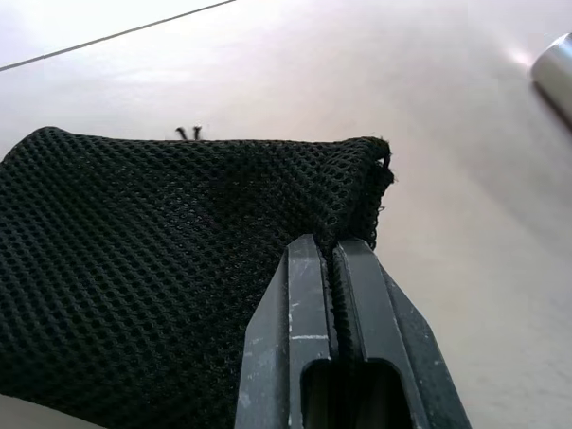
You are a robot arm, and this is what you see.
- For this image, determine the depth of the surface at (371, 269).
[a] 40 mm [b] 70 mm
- [b]
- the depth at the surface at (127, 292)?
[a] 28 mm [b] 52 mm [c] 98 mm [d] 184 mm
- [c]
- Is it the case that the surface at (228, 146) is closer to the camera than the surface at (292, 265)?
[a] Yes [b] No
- [b]
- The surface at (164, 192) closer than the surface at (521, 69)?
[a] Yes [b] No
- [a]
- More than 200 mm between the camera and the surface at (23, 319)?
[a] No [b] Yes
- [a]
